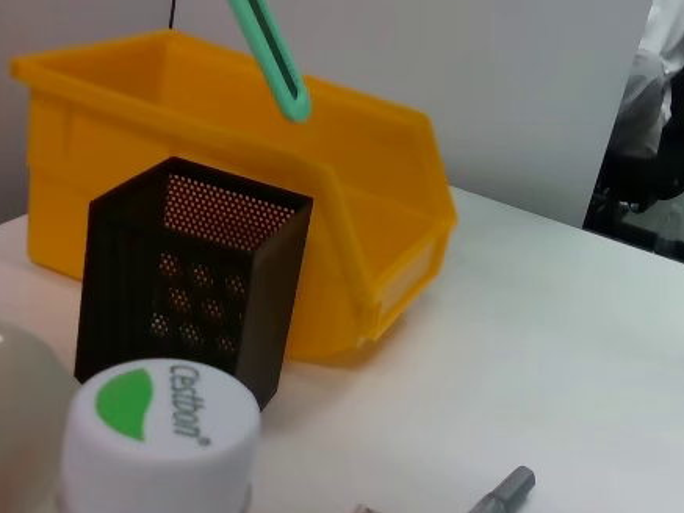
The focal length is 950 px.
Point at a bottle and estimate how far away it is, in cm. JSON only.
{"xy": [162, 432], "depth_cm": 15.8}
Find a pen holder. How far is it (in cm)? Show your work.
Location: (193, 255)
Edge pixels: (85, 263), (294, 292)
Size in pixels = √((294 − 85)² + (292 − 263)²) = 211 px
True size ≈ 9.0 cm
Depth = focal length × true size ÷ size in pixels = 950 × 9.0 ÷ 211 = 40.5 cm
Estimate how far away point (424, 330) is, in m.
0.58
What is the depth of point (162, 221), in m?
0.45
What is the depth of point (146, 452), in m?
0.15
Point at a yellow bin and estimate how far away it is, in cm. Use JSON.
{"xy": [121, 107], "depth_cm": 47.5}
